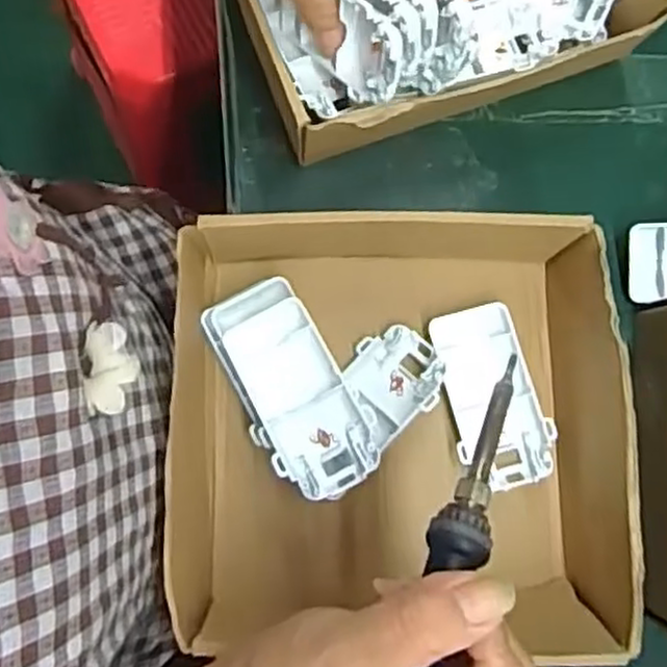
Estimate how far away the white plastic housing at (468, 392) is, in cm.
41.0
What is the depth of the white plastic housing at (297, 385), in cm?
37.9
